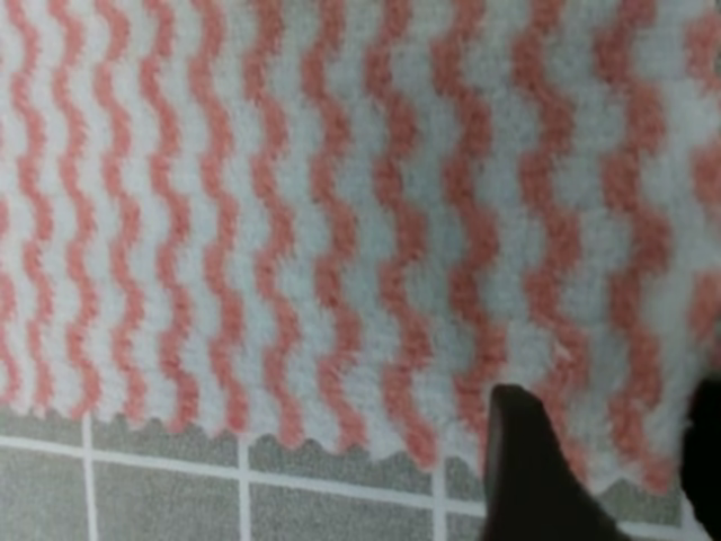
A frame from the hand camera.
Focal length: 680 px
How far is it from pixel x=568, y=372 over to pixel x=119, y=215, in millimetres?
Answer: roughly 109 millimetres
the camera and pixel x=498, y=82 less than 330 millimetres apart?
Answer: yes
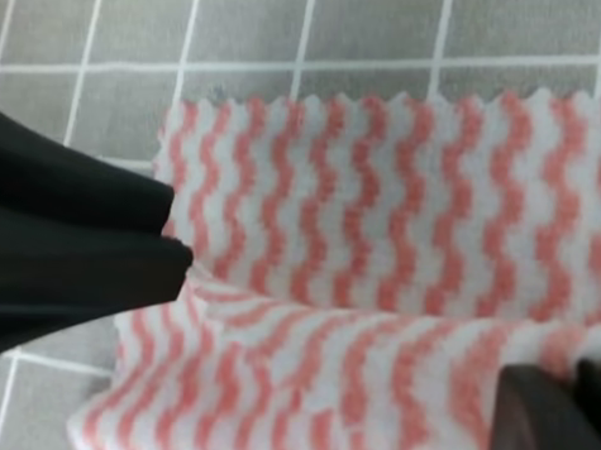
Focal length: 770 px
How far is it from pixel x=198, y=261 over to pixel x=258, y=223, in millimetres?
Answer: roughly 25 millimetres
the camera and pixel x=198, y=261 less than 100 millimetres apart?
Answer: no
